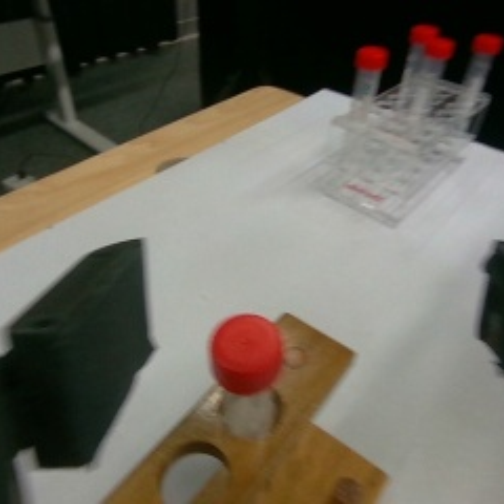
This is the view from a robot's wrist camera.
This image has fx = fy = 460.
Question: Ignore everything else; how wide is the red-capped test tube at [246, 341]? Report lengths in centimetres.
Answer: 1.7 centimetres

Question: How far from the camera would you say the red-capped test tube at [246, 341] is? Report lengths in centimetres.
Answer: 12.5 centimetres

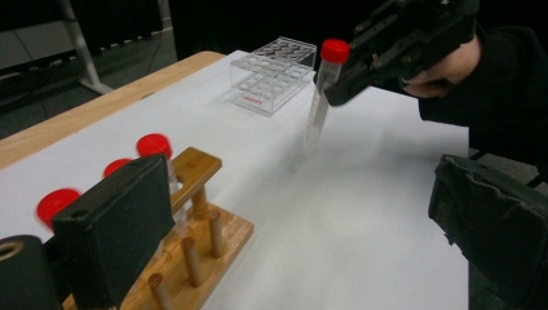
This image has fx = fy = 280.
Question: Ignore everything else; how wide is the red cap at [335, 48]? Report lengths in centimetres.
Answer: 2.1 centimetres

Question: How far from the camera would you say the red cap at [335, 48] is? Report lengths in centimetres.
Answer: 21.6 centimetres

